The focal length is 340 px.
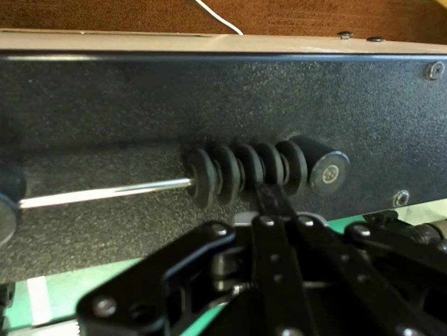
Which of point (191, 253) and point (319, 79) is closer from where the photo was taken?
point (191, 253)

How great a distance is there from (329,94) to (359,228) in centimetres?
11.2

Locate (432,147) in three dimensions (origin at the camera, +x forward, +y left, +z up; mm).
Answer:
(273, -160, 16)

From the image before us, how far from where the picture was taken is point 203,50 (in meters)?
0.174

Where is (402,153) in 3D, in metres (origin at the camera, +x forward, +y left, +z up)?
(0.262, -0.133, 0.011)

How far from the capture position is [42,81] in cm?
14.2

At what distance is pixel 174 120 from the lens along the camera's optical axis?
175mm

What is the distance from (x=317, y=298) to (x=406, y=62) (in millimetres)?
196

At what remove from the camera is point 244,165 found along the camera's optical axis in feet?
0.586

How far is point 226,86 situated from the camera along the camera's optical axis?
0.181m

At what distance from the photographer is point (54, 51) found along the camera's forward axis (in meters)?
0.143

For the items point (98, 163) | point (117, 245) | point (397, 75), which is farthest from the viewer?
point (397, 75)

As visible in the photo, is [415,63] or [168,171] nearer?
[168,171]

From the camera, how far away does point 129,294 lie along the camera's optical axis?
0.288 ft

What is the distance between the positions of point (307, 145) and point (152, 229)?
101 millimetres

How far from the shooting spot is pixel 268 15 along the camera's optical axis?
3.743ft

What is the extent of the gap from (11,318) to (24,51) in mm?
228
